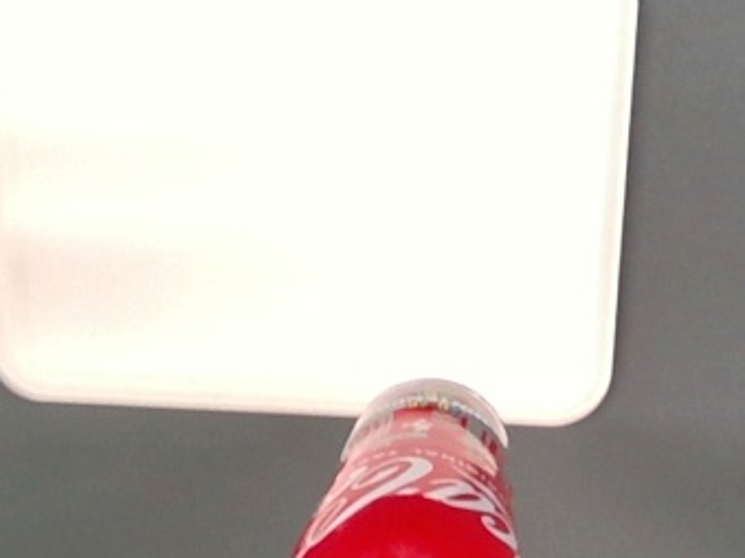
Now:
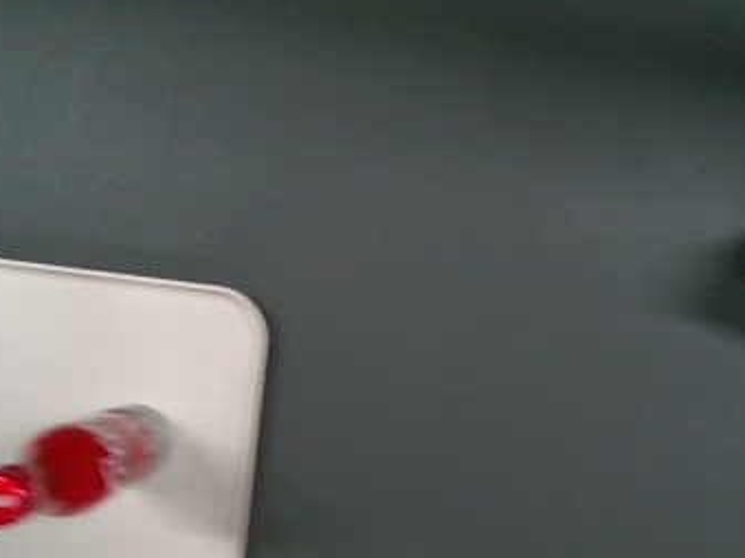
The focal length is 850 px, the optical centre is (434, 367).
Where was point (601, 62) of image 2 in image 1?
out of view
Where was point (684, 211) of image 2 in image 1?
out of view
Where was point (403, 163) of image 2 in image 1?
out of view
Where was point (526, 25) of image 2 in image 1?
out of view
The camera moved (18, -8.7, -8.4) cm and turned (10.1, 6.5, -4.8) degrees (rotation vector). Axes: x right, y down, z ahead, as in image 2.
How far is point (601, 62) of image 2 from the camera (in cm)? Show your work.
Match in image 1: out of view, so can't triangulate
Estimated depth ≈ 57.1 cm
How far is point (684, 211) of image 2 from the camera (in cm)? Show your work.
Match in image 1: out of view, so can't triangulate
Estimated depth ≈ 57.8 cm
